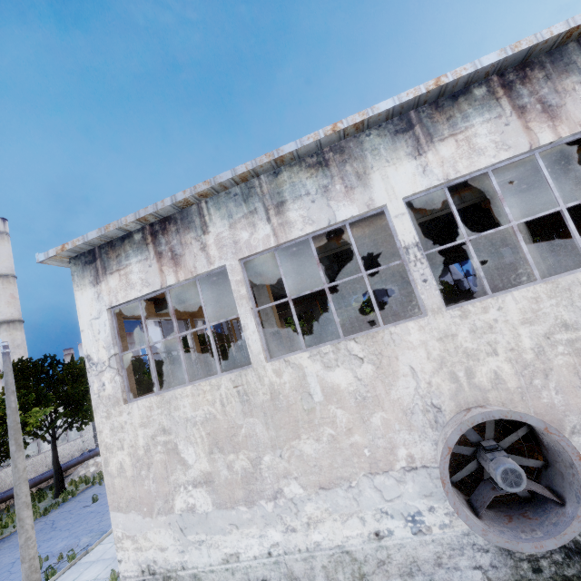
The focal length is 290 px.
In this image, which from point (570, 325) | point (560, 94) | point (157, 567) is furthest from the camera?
point (157, 567)

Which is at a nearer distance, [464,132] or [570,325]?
[570,325]

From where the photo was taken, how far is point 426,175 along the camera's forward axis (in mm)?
6406

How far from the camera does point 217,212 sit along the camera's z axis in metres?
7.57

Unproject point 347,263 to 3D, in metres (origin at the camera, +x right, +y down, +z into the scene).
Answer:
(4.13, -1.95, 21.14)

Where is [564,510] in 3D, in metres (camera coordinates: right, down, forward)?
(4.58, 3.68, 4.86)

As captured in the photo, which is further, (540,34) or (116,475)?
(116,475)

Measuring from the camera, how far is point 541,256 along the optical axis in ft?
93.0

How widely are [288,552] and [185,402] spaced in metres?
3.95

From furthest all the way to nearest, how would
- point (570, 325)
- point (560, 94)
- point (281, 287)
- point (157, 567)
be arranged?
point (281, 287), point (157, 567), point (560, 94), point (570, 325)

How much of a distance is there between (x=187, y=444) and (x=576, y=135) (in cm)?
1091

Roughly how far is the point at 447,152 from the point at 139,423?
9.79 metres

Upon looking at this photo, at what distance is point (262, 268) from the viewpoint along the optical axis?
33.5ft

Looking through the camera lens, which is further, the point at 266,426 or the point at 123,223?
the point at 123,223

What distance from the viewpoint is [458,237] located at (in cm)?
1681

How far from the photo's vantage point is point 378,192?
6625 millimetres

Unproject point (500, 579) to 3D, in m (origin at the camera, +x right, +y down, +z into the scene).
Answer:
(3.86, 5.31, 5.33)

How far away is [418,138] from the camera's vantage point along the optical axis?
21.4ft

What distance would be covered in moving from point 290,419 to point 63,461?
3229 cm

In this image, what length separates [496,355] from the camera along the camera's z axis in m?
5.73

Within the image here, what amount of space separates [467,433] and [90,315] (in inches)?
386

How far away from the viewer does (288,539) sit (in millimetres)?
6293

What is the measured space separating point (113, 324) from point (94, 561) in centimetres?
998
